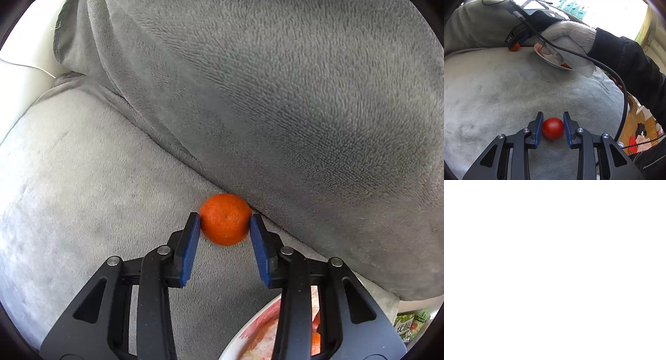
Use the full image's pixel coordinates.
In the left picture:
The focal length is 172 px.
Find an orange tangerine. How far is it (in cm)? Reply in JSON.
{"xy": [225, 219], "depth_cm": 11.5}
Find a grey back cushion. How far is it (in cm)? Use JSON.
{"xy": [305, 111], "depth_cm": 5.2}
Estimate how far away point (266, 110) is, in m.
0.064
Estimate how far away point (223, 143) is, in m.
0.105
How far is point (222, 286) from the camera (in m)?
0.116
